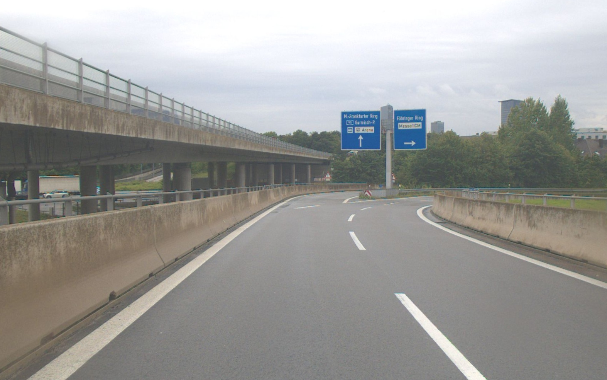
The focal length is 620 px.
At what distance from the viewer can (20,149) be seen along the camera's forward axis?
66.3 feet

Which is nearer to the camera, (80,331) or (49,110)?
(80,331)

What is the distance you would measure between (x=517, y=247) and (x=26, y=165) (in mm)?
13592

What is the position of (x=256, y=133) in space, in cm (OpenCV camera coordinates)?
(-469, -536, 6237)

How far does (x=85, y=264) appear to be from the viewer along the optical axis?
23.0ft

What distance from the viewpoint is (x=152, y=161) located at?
37.5m

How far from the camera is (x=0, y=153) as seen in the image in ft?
62.1

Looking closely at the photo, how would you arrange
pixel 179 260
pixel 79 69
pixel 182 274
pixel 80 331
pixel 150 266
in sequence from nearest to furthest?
1. pixel 80 331
2. pixel 150 266
3. pixel 182 274
4. pixel 179 260
5. pixel 79 69

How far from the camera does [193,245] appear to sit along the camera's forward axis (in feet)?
44.1

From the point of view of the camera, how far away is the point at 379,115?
71025mm

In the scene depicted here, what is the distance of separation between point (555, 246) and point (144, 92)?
15431mm

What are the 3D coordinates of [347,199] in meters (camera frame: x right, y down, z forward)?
(4.12, 0.84, 58.02)

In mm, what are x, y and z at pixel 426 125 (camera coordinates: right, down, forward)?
(13719, -6800, 69365)

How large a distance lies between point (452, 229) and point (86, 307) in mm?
17788

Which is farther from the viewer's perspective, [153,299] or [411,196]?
[411,196]

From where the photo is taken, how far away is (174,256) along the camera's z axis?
11.4m

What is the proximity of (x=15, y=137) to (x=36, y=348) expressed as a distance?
16007 mm

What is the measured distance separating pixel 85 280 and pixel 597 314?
20.0 ft

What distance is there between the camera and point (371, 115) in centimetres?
7131

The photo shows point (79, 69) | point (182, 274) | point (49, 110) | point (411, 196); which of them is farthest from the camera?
point (411, 196)

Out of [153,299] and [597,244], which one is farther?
[597,244]

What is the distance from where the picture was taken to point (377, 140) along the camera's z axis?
7131cm

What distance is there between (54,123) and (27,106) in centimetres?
138
